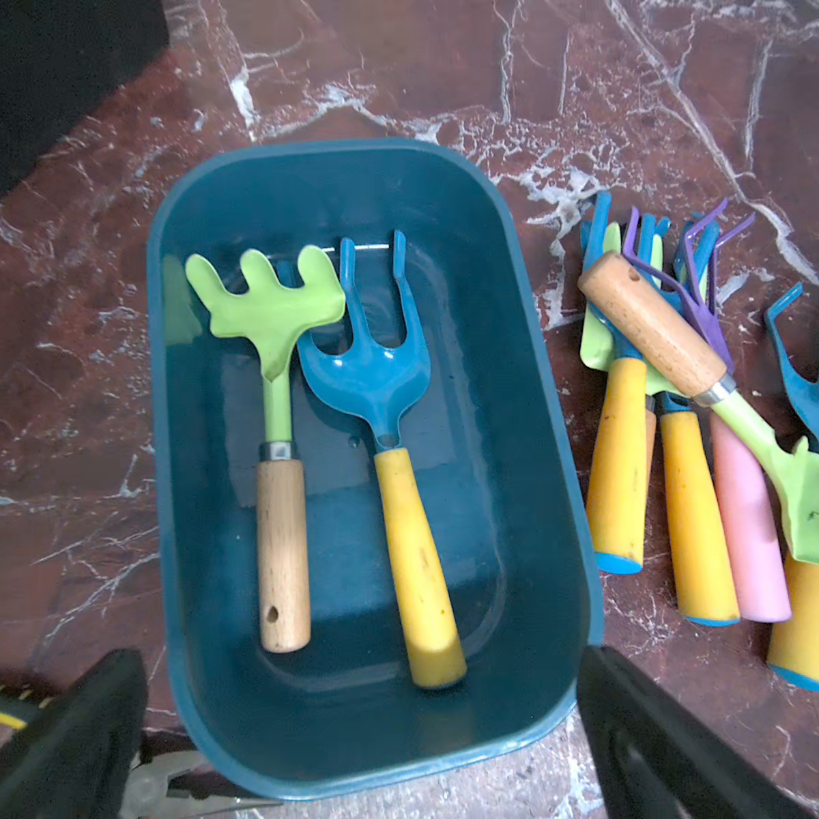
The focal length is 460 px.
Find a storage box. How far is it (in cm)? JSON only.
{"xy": [508, 353], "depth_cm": 22.1}
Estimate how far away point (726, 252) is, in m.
0.31
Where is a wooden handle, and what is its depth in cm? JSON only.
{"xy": [282, 553], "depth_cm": 20.8}
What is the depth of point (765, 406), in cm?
28.3
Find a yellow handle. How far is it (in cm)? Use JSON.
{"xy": [419, 567], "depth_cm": 20.9}
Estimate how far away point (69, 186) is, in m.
0.27
